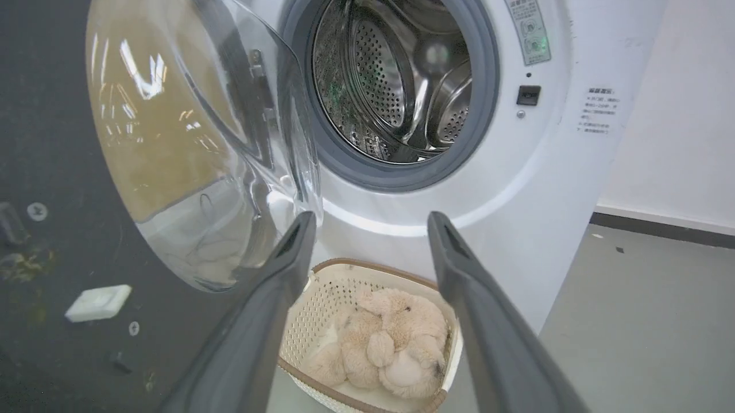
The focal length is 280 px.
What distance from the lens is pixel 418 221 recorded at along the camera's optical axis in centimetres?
49.1

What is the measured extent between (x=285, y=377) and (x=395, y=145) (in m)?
0.640

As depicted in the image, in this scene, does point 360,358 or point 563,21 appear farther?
point 360,358

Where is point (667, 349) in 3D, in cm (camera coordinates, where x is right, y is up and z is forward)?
(59.3, -28.7, 51.8)

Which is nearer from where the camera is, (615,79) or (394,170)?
(615,79)

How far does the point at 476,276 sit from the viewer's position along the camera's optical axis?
0.079 meters

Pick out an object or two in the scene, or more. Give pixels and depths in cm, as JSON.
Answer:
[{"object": "steel drum", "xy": [402, 85], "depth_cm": 76.0}, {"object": "beige plush toy", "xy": [390, 343], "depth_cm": 44.6}]

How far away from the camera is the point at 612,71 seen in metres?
0.264

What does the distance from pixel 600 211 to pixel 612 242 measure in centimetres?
9.5

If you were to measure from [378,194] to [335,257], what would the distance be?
0.211 metres

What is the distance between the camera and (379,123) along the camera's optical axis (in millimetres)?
839

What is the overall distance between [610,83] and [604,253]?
2.197 feet

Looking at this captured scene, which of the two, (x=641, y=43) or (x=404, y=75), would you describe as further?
(x=404, y=75)

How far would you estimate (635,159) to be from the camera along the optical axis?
706 millimetres

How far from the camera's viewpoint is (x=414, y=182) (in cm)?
45.9

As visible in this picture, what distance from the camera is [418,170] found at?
18.09 inches

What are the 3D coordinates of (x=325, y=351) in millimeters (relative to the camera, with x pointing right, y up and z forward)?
(-73, -265, 505)

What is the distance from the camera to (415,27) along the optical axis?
0.667m
